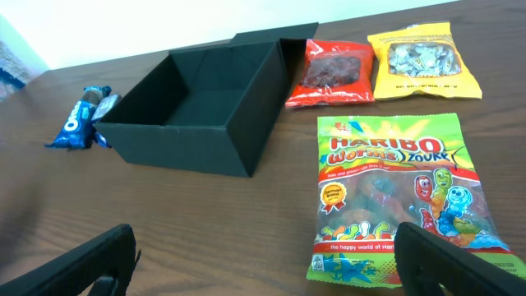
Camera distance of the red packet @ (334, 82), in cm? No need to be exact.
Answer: From where the picture was taken, the red packet @ (334, 82) is about 35 cm away.
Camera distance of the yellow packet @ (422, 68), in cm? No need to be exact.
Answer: From where the picture was taken, the yellow packet @ (422, 68) is about 32 cm away.
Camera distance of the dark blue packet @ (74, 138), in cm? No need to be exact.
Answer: From where the picture was taken, the dark blue packet @ (74, 138) is about 44 cm away.
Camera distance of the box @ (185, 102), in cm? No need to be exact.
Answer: From where the picture was taken, the box @ (185, 102) is about 46 cm away.
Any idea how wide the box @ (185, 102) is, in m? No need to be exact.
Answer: The physical width of the box @ (185, 102) comes out to 0.21 m.
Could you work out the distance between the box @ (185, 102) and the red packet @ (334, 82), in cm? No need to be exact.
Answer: The box @ (185, 102) and the red packet @ (334, 82) sit about 25 cm from each other.
